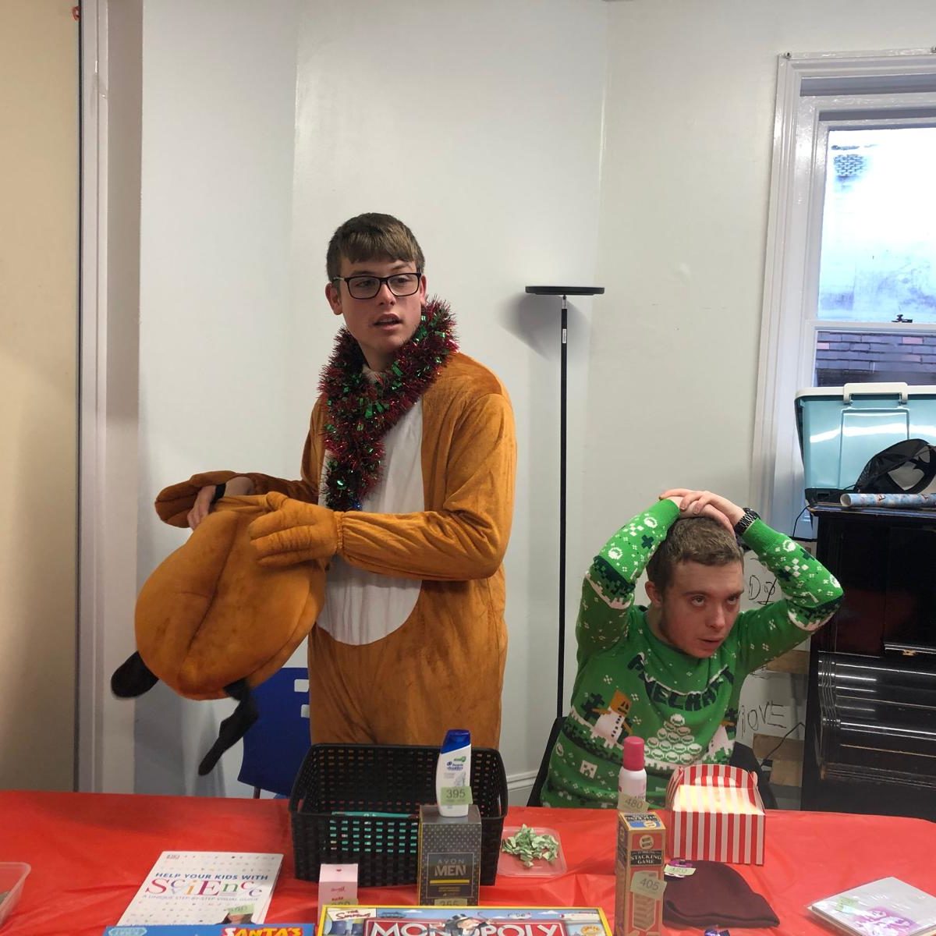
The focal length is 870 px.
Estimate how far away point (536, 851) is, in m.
1.257
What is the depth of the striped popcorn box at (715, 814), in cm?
125.4
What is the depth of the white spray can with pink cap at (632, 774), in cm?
116.7
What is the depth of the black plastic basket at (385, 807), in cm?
133.6
